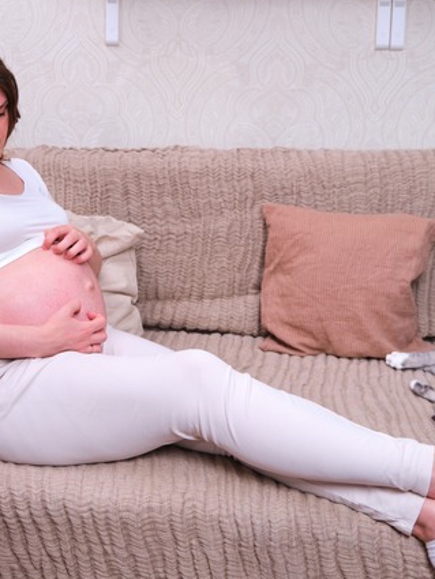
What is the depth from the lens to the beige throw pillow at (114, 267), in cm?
212.7
